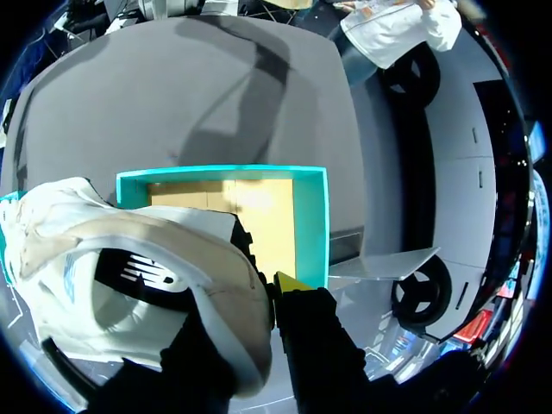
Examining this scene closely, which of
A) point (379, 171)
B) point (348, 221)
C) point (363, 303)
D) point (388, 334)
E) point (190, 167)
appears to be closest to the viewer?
point (190, 167)

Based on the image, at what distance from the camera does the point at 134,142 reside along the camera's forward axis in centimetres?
32.7

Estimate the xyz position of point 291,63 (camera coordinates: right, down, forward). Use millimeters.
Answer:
(66, -459, 451)

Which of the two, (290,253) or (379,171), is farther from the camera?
(379,171)

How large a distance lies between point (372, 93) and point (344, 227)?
1987 mm

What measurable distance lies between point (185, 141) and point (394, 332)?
13.171ft

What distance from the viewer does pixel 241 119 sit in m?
0.413

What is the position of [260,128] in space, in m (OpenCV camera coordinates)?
(-0.024, -0.195, 0.430)

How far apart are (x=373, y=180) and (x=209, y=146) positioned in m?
1.638

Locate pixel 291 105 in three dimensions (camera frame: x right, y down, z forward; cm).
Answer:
(5.8, -28.3, 45.6)

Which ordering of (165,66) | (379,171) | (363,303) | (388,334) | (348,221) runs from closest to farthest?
(165,66), (348,221), (379,171), (363,303), (388,334)

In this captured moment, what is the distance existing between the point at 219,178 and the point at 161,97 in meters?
0.277

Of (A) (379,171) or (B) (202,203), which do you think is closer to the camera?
(B) (202,203)

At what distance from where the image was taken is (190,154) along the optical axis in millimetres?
377

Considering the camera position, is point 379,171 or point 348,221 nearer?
point 348,221

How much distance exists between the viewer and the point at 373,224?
1.565 metres

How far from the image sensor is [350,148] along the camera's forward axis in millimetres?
531

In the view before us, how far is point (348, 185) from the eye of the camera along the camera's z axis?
53.1cm

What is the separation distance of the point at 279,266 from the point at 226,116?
1.317ft

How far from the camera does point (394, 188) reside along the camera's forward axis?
1678mm

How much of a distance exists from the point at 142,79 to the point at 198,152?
29.5cm

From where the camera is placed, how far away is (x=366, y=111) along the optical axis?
1.538 meters

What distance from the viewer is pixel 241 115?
41.2 centimetres
